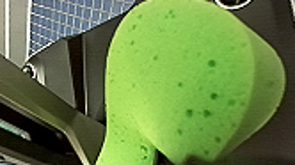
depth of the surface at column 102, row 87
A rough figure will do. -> 15 inches
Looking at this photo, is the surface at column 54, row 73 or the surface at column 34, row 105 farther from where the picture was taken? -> The surface at column 54, row 73
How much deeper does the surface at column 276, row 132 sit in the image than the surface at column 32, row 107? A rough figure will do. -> 2 inches
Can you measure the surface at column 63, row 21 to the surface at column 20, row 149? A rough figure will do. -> 30 inches
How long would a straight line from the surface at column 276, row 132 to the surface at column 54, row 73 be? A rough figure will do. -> 19 inches
